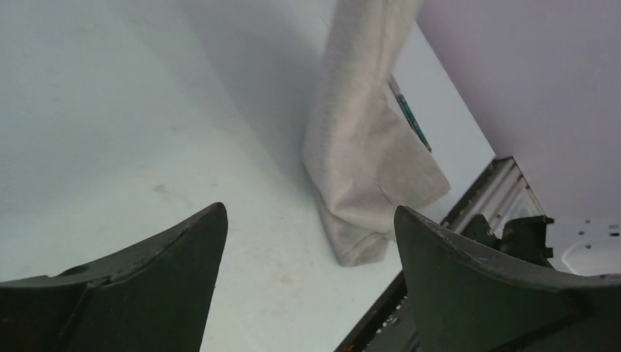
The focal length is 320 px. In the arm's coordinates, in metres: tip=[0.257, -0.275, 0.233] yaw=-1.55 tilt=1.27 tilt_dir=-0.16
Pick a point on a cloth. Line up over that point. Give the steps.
Cloth: pixel (373, 170)
Going straight down, the gripper lands at: (208, 256)
Offset right in the image ~ 0.230 m
Offset up in the image ~ 0.136 m
Image right, in the arm's axes = (cos(yaw), sin(yaw)) = (cos(-1.55), sin(-1.55)) = (0.021, -1.000)
Image up, in the arm's axes = (-sin(yaw), cos(yaw)) = (1.000, 0.021)
Move = offset right * image right + offset up * image up = 0.230 * (0.021, -1.000) + 0.136 * (1.000, 0.021) = (0.141, -0.227) m
New position = tip + move = (0.257, -0.275) + (0.141, -0.227) = (0.398, -0.502) m
Length of the move = sqrt(0.141**2 + (-0.227)**2) = 0.267 m
Lined up to begin with (within 0.02 m)? 0.267 >= 0.02, so no
